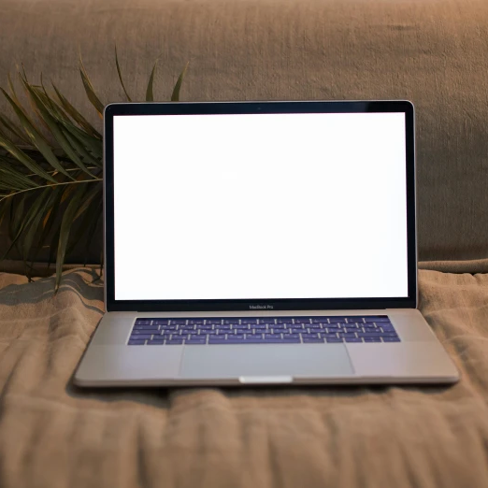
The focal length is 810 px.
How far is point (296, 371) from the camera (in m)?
0.76
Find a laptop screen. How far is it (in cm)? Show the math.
Location: (259, 205)
Endpoints: (113, 202), (405, 205)
Size in the image = √((405 − 113)² + (205 − 202)²) = 292 px
Physical size ≈ 32.6 cm
Depth = focal length × physical size ÷ size in the image = 810 × 32.6 ÷ 292 = 90.4 cm
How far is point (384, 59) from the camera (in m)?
1.06
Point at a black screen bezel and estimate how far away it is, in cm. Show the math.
Location: (254, 108)
Endpoints: (103, 207), (414, 204)
Size in the image = √((414 − 103)² + (207 − 204)²) = 311 px
Physical size ≈ 34.6 cm
Depth = focal length × physical size ÷ size in the image = 810 × 34.6 ÷ 311 = 90.1 cm
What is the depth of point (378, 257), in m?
0.90
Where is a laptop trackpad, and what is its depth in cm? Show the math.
Location: (265, 361)
Endpoints: (181, 361), (350, 361)
Size in the image = 350 − 181 = 169 px
Physical size ≈ 16.2 cm
Depth = focal length × physical size ÷ size in the image = 810 × 16.2 ÷ 169 = 77.6 cm
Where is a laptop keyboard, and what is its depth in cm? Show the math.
Location: (263, 330)
Endpoints: (132, 332), (394, 328)
Size in the image = √((394 − 132)² + (332 − 328)²) = 262 px
Physical size ≈ 27.3 cm
Depth = focal length × physical size ÷ size in the image = 810 × 27.3 ÷ 262 = 84.4 cm
